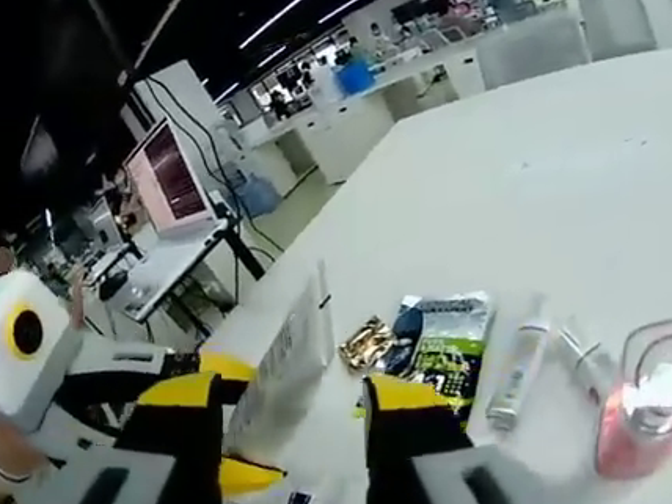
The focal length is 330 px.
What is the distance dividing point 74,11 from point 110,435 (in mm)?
604

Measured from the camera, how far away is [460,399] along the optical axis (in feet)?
0.820

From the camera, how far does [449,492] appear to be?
5.1cm

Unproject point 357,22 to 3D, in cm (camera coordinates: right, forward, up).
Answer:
(48.1, 460.8, 383.1)

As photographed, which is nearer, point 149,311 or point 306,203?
point 149,311

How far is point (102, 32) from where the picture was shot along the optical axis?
1.017 feet

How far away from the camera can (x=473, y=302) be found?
333mm

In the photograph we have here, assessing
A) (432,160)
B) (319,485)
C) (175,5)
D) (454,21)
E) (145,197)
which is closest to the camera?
(319,485)

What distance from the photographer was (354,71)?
261.8cm

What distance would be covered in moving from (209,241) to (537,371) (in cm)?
55.1

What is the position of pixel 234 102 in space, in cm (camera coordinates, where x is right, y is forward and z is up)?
(-164.5, 493.1, 249.2)

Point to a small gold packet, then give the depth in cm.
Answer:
(363, 344), 37.0 cm

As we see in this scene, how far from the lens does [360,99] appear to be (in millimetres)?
2534

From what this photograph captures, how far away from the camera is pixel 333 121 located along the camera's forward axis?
9.112 feet

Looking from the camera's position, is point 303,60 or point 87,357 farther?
point 303,60

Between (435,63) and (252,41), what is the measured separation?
3.816 meters

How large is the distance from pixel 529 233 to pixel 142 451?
1.386 feet

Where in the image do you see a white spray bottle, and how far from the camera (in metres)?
(518, 368), 0.225 metres

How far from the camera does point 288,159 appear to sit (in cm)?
398.9

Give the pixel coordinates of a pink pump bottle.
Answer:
[642,405]
